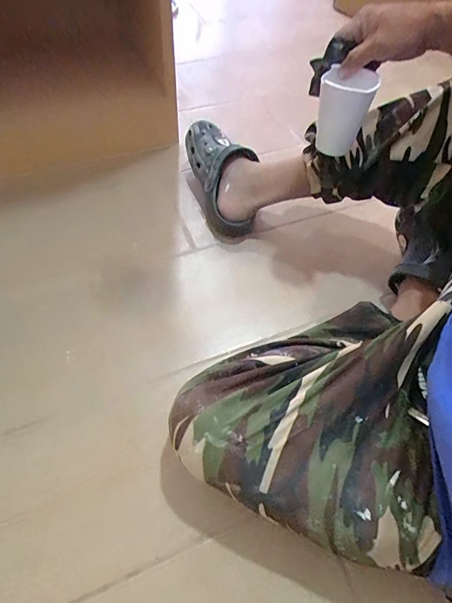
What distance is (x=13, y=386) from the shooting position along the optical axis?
511mm

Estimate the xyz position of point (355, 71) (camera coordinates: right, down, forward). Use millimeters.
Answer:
(166, -296, 485)

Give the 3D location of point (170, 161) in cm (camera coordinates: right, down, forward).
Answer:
(-13.0, -33.0, 88.9)

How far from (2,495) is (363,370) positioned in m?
0.437

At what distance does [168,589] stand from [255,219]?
55.8 cm

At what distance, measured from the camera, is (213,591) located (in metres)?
0.403

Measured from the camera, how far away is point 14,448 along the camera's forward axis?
1.552 ft

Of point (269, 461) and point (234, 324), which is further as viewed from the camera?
point (234, 324)

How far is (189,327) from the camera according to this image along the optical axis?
585mm

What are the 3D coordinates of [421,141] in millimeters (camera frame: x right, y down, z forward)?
(264, -215, 508)

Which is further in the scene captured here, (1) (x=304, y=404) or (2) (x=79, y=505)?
(2) (x=79, y=505)

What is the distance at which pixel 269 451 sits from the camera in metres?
0.360

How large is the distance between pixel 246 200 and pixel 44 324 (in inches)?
14.96

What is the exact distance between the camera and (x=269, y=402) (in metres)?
0.379

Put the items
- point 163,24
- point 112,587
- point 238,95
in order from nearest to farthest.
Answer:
1. point 112,587
2. point 163,24
3. point 238,95

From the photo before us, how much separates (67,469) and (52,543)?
0.077 m

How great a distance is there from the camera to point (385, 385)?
38.9 centimetres

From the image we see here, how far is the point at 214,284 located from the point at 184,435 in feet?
0.988

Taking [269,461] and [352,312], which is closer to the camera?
[269,461]

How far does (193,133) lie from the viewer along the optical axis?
71.3cm

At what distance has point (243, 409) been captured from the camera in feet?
1.232

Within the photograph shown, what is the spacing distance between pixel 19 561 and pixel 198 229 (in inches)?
20.83

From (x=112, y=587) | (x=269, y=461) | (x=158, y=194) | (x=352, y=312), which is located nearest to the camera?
(x=269, y=461)
